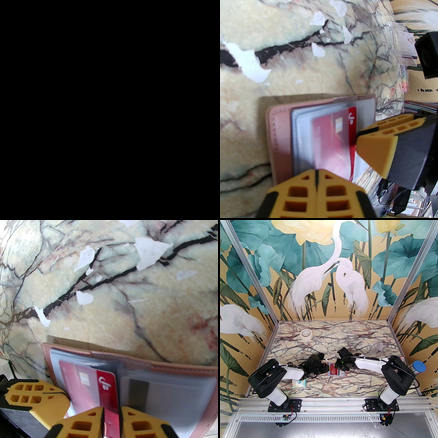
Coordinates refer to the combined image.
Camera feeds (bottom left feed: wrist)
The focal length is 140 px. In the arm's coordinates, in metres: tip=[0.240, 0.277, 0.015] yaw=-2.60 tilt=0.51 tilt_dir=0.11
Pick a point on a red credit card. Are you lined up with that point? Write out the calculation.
Red credit card: pixel (85, 383)
Spot straight below the gripper: (117, 399)
Offset right in the picture ~ -0.027 m
Offset up in the picture ~ 0.003 m
Picture right, in the arm's axes = (cos(yaw), sin(yaw)) = (cos(-2.60), sin(-2.60)) = (-0.857, -0.516)
Picture up, in the arm's axes = (-sin(yaw), cos(yaw)) = (0.516, -0.857)
Move = offset right * picture right + offset up * picture up = -0.027 * (-0.857, -0.516) + 0.003 * (0.516, -0.857) = (0.025, 0.011) m
New position = tip + move = (0.240, 0.277) + (0.025, 0.011) = (0.265, 0.288) m
Distance to move = sqrt(0.025**2 + 0.011**2) = 0.027 m
Lined up (within 0.02 m)? 0.027 >= 0.02, so no
